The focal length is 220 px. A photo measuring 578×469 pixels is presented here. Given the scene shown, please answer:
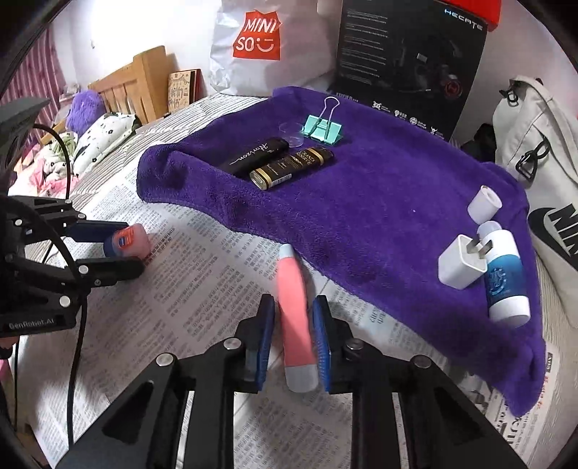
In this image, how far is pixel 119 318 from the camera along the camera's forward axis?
110 mm

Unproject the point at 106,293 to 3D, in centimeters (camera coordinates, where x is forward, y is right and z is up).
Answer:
(11.8, -14.0, -3.6)

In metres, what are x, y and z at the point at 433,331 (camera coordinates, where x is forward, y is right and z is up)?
(0.103, 0.081, -0.050)

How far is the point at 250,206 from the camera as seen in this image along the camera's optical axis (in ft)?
0.435

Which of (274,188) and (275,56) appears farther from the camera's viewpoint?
(275,56)

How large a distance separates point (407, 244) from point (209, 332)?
5.76 inches

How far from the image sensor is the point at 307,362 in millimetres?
100

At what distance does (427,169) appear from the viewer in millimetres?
209

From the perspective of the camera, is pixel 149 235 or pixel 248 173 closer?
pixel 149 235

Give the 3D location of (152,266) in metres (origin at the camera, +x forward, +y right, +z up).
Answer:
(0.137, -0.102, -0.015)

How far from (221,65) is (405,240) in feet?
1.331

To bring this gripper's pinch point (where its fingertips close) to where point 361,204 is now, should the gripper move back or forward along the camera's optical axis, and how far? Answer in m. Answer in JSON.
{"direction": "forward", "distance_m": 0.040}

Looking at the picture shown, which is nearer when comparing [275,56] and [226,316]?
[226,316]

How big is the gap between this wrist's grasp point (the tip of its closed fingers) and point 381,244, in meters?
0.074

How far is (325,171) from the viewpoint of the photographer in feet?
0.625

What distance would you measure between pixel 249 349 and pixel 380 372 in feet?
0.159

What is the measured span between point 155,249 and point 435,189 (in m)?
0.261

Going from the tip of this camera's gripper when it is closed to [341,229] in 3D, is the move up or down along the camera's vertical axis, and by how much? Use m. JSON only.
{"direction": "up", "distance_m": 0.048}

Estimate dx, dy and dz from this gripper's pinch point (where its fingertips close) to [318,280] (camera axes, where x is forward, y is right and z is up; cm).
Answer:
(0.7, 1.4, 1.5)

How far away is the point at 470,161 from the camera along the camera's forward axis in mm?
184

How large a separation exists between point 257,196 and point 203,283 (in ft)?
0.212

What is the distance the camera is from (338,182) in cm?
18.3

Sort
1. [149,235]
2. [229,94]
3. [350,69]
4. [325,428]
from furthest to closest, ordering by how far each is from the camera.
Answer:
[229,94], [350,69], [149,235], [325,428]

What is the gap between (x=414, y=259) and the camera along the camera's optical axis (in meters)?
0.142

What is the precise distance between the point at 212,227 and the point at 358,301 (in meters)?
0.114

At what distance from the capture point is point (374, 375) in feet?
0.198

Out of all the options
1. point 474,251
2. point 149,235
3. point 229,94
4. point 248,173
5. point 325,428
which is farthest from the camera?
point 229,94
